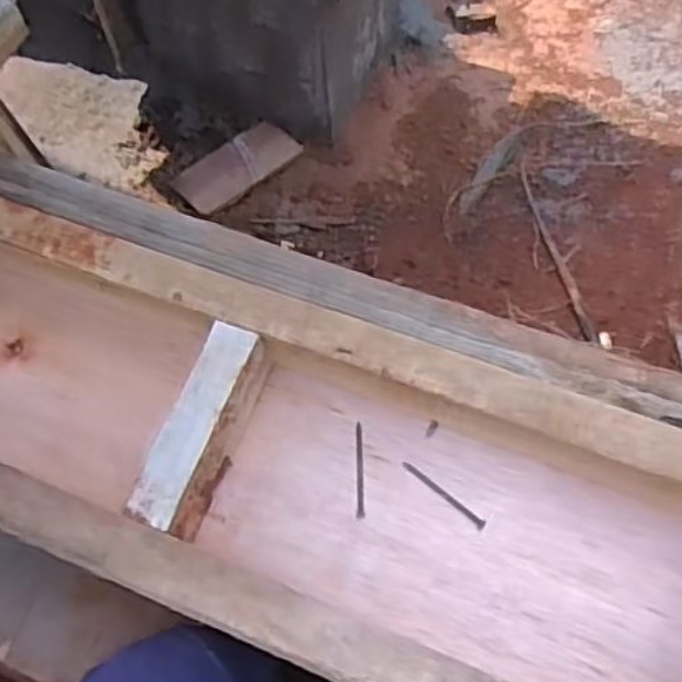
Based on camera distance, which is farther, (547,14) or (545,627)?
(547,14)

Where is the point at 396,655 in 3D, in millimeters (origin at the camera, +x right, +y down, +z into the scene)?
(34, 188, 503)

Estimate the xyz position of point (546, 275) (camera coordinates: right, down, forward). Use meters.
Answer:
(0.251, -0.080, 1.006)

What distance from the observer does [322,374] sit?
25.26 inches

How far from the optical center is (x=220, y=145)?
45.27 inches

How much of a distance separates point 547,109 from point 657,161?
0.19 metres

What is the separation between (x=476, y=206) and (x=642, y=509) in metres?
0.59

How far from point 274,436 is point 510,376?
0.597ft

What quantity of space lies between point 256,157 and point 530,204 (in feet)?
1.24

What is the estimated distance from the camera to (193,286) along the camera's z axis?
2.113 feet

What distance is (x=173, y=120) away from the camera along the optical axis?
1.15 meters

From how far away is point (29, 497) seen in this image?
0.56m

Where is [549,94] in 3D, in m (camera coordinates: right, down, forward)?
(0.312, -0.369, 1.222)

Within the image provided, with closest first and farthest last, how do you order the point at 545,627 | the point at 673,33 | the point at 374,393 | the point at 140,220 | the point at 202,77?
1. the point at 545,627
2. the point at 374,393
3. the point at 140,220
4. the point at 202,77
5. the point at 673,33

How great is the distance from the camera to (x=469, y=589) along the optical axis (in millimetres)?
569

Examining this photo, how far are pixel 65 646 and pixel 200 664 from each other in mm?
179

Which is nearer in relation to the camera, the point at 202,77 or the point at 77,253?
the point at 77,253

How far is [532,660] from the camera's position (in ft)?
1.79

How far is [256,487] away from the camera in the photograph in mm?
620

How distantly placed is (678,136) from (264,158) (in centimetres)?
57.5

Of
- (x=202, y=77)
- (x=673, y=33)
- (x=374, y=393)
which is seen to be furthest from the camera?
(x=673, y=33)

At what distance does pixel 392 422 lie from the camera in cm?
63.4

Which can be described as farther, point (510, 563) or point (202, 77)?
point (202, 77)
